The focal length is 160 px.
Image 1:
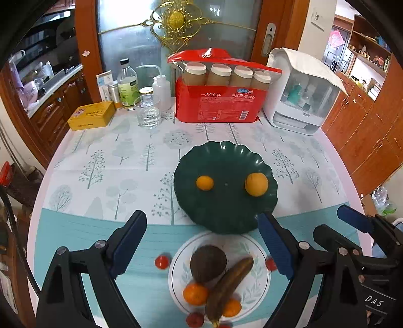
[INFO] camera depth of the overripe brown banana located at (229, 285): 197 mm
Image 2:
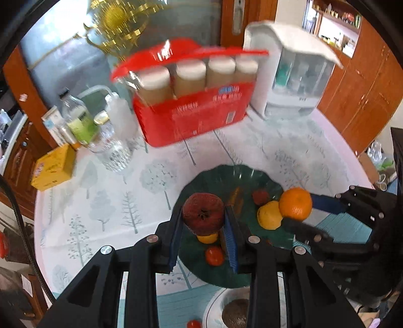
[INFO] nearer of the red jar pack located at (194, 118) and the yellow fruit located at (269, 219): the yellow fruit
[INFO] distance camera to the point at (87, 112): 315 mm
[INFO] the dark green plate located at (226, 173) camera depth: 318 mm
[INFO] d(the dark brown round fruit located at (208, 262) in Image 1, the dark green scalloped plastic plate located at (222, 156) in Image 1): 261 mm
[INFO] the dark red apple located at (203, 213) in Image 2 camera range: 104 mm
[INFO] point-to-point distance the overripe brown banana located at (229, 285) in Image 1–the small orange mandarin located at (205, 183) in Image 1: 208 mm
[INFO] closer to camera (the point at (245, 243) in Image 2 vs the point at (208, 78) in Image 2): the point at (245, 243) in Image 2
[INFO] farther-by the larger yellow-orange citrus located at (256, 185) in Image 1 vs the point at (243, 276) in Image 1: 98 mm
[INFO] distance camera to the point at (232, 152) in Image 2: 370 mm
